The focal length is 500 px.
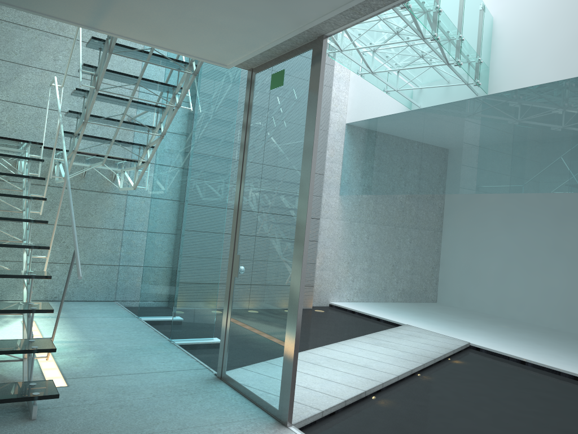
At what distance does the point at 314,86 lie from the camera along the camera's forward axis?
8.78 feet

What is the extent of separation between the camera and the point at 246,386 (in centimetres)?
294

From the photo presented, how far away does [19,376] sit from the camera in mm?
2908

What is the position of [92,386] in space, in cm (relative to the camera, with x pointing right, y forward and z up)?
(-112, 286, -107)

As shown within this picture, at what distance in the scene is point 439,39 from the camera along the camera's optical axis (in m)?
4.11

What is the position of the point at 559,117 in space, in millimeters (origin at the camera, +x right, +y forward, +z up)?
(2546, 4716, 770)

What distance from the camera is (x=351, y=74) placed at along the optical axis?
7474 mm

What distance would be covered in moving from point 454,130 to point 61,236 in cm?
452

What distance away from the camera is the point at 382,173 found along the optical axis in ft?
21.9

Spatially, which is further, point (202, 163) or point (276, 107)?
point (202, 163)

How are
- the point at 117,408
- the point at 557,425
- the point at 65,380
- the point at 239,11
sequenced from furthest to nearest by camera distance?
the point at 557,425 → the point at 65,380 → the point at 117,408 → the point at 239,11

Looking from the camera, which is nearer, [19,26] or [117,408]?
[117,408]

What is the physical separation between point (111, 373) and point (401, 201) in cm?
586

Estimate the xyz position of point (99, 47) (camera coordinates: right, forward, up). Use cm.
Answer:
(-143, 378, 115)

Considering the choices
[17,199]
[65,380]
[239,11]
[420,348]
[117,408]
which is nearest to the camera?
[239,11]

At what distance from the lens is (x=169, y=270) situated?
427cm

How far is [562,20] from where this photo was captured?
15.7 ft

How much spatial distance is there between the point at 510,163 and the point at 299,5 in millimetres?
3628

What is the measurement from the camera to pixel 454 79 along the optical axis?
229 inches

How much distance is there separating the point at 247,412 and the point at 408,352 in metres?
2.23

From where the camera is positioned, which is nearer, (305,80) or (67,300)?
(305,80)

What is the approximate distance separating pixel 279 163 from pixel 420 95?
389cm

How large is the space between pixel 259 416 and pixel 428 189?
3.99m
